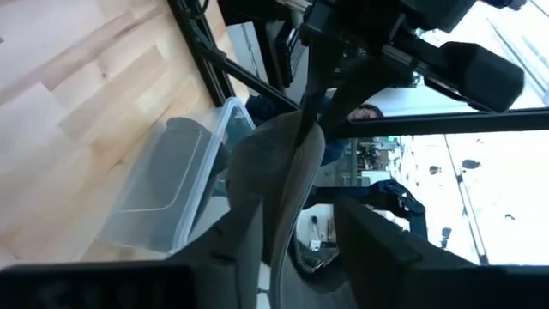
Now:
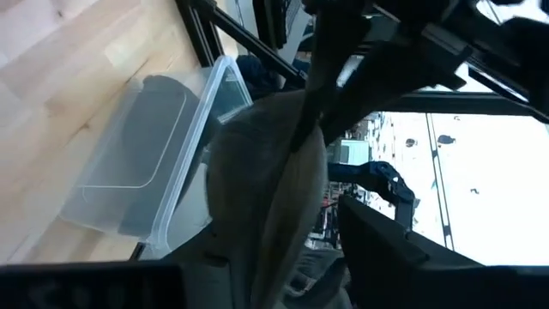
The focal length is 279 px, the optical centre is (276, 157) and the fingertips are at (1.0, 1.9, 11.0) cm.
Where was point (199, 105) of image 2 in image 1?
[212, 137]
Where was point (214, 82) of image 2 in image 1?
[224, 118]
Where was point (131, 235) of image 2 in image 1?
[157, 249]
